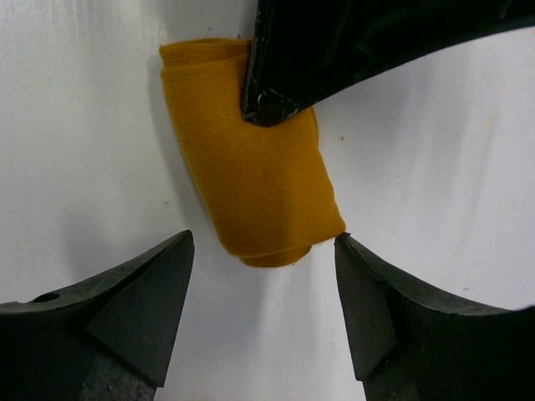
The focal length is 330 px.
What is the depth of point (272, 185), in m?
0.128
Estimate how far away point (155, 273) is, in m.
0.103
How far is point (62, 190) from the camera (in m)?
0.132
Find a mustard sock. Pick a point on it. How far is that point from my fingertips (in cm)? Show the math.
Where the fingertips would meet: at (262, 239), depth ≈ 14.9 cm
Mustard sock: at (264, 187), depth ≈ 12.8 cm
Ahead = object depth - fingertip depth = 12.8 - 14.9 = -2.1 cm
Right of the fingertips ≈ 0.2 cm
Down from the fingertips ≈ -2.3 cm
Distance = √(ahead² + right² + down²) = √((-2.1)² + 0.2² + (-2.3)²) = 3.1 cm
